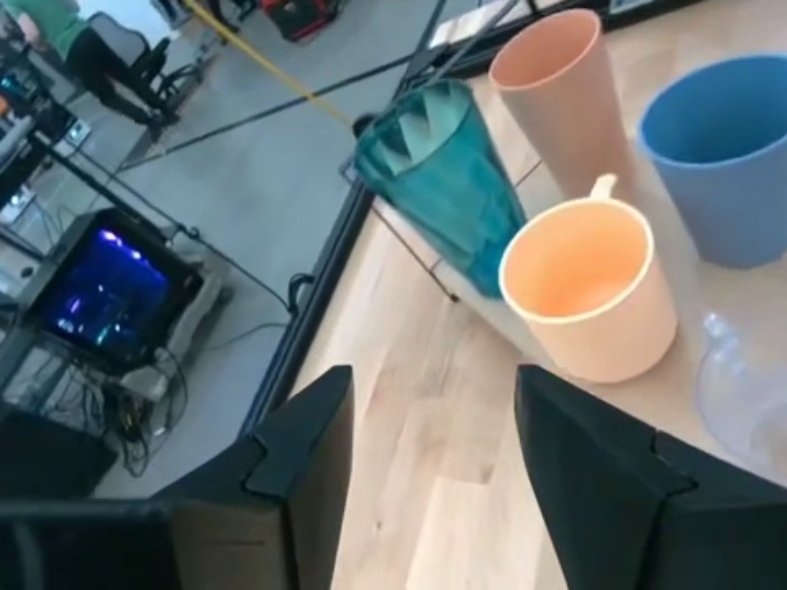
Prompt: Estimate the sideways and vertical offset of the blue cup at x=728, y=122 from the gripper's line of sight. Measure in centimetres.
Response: It needs 18.9 cm right and 4.8 cm up.

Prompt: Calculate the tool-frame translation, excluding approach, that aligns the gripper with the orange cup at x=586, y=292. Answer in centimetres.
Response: You'd move 11.9 cm right and 5.8 cm down.

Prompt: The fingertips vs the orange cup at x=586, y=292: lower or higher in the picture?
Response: The fingertips are lower in the picture.

